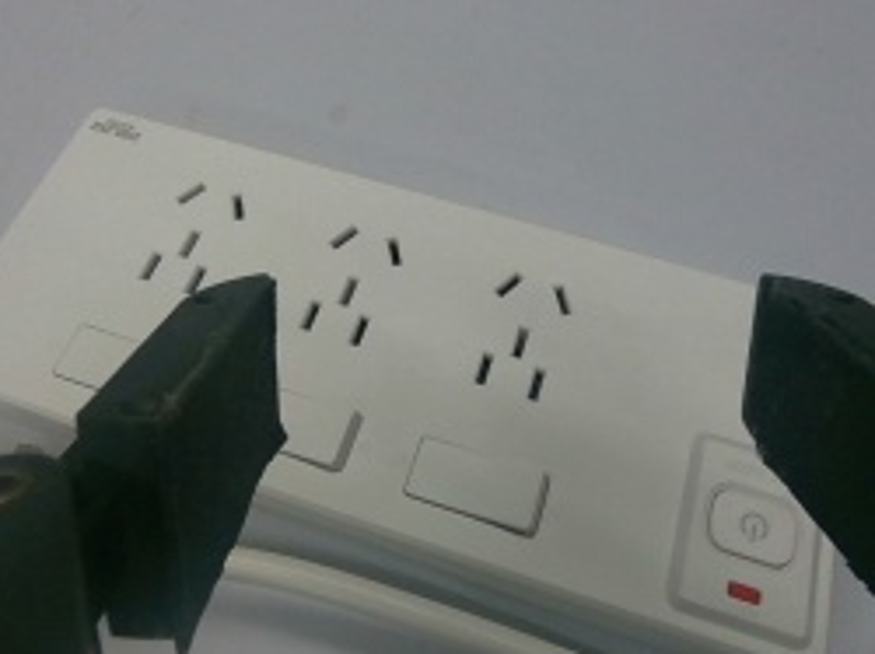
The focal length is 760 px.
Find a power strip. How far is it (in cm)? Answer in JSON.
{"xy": [519, 445], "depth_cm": 17.0}
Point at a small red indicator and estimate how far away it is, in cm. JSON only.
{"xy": [740, 589], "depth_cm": 15.4}
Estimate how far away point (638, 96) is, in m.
0.251
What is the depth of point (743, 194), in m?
0.232
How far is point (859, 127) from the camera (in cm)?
24.5
